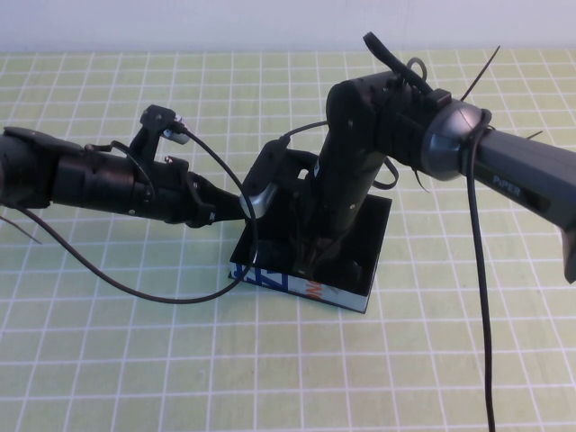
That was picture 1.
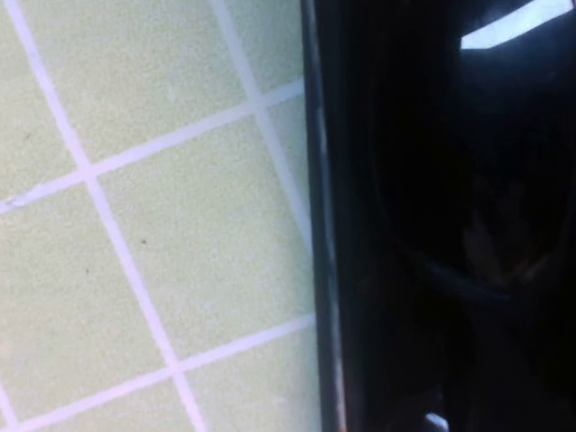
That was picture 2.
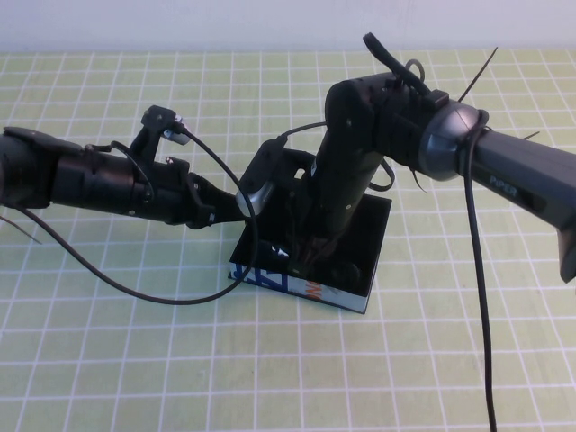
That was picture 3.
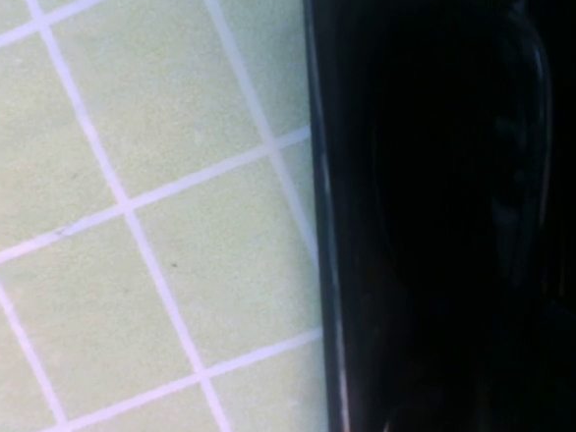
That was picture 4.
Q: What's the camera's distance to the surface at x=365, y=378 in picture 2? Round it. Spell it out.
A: thirteen centimetres
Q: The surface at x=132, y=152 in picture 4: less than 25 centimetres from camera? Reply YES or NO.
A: YES
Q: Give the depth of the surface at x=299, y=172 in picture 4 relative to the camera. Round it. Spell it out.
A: fifteen centimetres
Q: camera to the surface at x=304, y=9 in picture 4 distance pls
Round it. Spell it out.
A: fourteen centimetres
